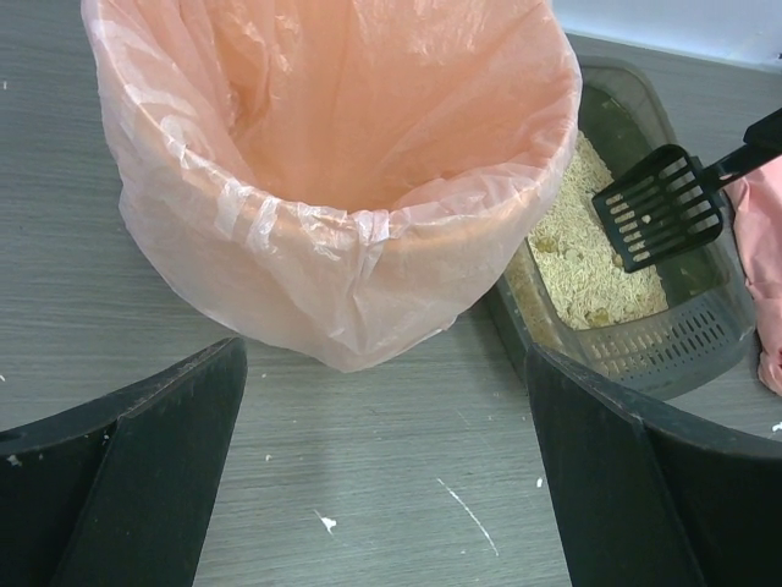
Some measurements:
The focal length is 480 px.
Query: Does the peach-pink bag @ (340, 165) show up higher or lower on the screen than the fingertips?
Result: higher
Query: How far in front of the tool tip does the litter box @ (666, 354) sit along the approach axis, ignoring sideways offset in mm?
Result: 144
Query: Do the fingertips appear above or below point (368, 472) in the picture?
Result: above
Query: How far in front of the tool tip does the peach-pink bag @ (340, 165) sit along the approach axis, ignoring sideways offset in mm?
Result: 257
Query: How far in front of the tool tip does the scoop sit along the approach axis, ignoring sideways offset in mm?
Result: 285
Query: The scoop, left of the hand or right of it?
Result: right
